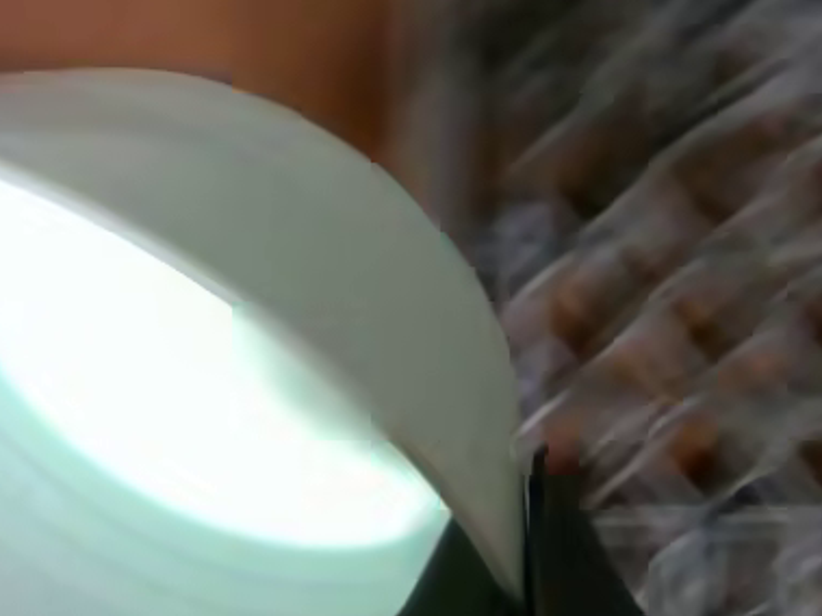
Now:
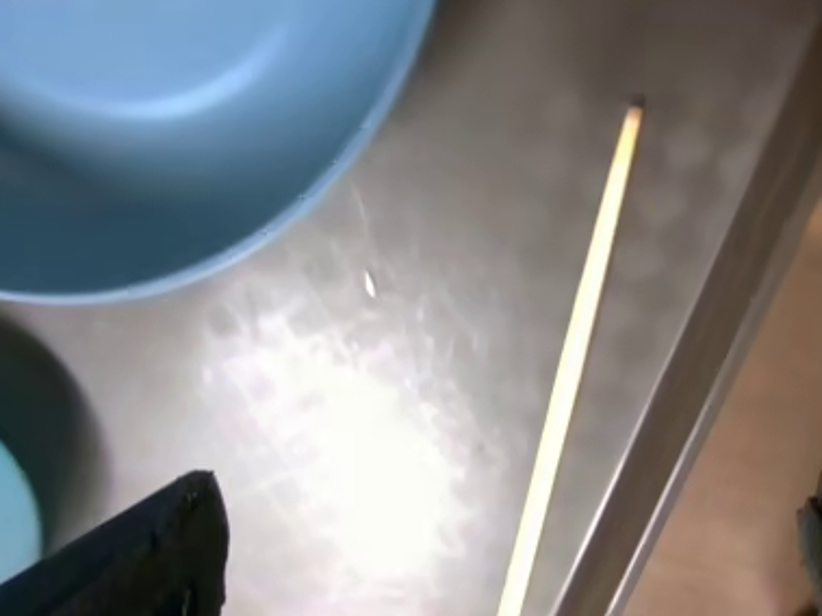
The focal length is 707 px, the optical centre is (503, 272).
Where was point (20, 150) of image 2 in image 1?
out of view
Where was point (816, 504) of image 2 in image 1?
on the gripper
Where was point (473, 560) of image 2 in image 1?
out of view
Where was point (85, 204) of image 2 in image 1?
out of view
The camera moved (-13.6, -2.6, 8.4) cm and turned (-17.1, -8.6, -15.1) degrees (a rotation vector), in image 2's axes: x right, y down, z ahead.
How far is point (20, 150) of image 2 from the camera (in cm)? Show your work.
Match in image 1: out of view, so can't triangulate
Depth ≈ 19.7 cm
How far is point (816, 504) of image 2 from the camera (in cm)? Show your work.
Match in image 1: it moves with the camera, so can't triangulate
Depth ≈ 8.6 cm
